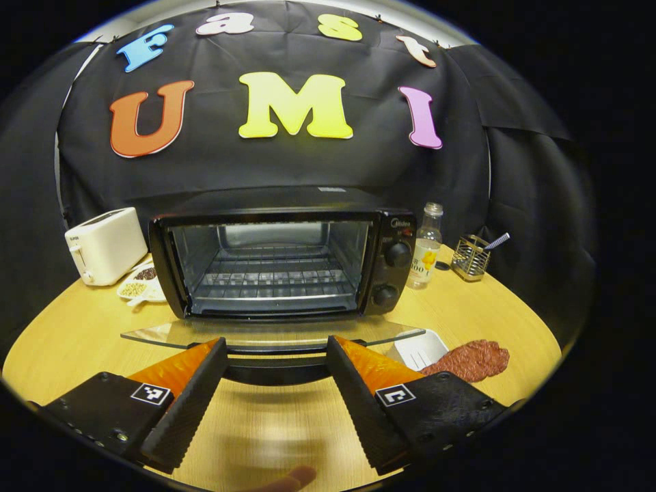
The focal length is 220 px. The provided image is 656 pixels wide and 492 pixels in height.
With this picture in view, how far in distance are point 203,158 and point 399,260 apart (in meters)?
0.573

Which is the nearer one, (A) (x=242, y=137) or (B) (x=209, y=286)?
(B) (x=209, y=286)

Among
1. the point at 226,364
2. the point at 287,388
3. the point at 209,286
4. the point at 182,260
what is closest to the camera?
the point at 226,364

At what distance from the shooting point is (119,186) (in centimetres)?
42.5

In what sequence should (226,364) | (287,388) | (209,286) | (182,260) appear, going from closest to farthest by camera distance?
(226,364) → (287,388) → (182,260) → (209,286)

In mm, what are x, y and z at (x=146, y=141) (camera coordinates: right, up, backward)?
(-517, 376, -411)

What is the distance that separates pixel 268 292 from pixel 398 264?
196 millimetres

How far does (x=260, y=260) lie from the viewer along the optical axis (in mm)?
411

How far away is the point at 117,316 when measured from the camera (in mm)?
236

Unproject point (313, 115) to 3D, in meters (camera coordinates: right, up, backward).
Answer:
(-0.020, 0.432, -0.536)

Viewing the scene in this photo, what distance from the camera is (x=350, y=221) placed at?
24.2cm

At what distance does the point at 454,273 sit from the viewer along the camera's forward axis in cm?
48.1

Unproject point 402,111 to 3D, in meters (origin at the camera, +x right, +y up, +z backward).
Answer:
(0.284, 0.503, -0.575)

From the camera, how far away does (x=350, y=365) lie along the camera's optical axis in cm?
10.5

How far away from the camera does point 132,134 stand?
0.380 metres

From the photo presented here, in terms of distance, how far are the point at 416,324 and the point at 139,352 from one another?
432 mm

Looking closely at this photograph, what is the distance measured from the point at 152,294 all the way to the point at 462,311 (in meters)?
0.593

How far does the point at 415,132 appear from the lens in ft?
1.985

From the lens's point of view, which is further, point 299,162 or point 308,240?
point 299,162

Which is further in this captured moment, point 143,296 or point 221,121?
point 221,121

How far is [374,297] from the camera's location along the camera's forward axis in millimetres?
291

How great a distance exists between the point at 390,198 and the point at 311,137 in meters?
0.322

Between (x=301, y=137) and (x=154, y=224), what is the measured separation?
1.646 feet
